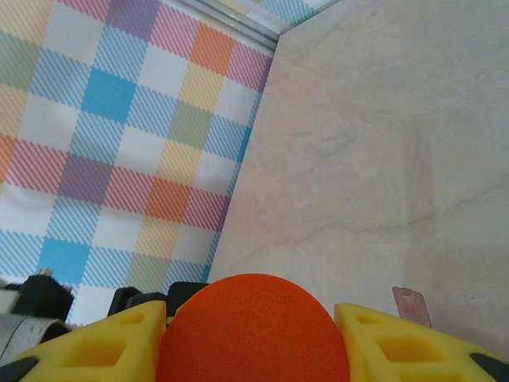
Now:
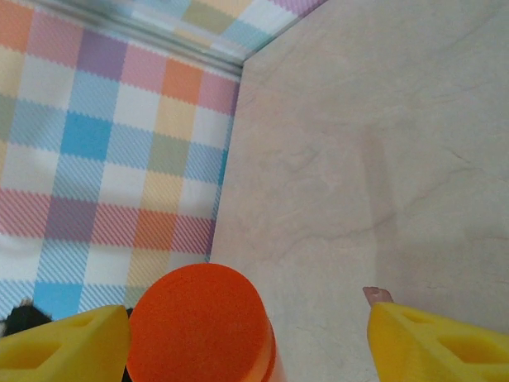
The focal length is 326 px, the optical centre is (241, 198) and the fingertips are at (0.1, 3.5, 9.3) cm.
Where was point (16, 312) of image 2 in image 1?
[32, 279]
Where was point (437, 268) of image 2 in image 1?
[477, 277]
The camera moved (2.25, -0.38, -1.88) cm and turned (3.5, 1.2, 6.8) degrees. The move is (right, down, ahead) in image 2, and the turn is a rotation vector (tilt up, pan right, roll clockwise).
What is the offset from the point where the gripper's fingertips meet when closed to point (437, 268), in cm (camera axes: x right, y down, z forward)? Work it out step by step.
In image 1: (477, 277)
Lens distortion: small
Without the rotation = (477, 277) rotated by (-3.5, -1.2, -6.8) degrees = (479, 269)
Shift in x = 479 - 437 = 42 px
Pixels from centre = 479 - 241 = 238 px
Depth = (focal length × move right - pixels from centre × move ahead) / shift = (326 × 2.25 - 238 × (-1.88)) / 42 = (733.5 - (-447.44)) / 42 = 1180.94 / 42 = 28.1 cm
Right of the camera ≈ 17.1 cm
Down from the camera ≈ 6.1 cm
From the fingertips = (right, down, depth) - fingertips = (17.1, 6.1, 28.1) - (0.1, 3.5, 9.3) = (17.0, 2.6, 18.8) cm
Between the fingers? no
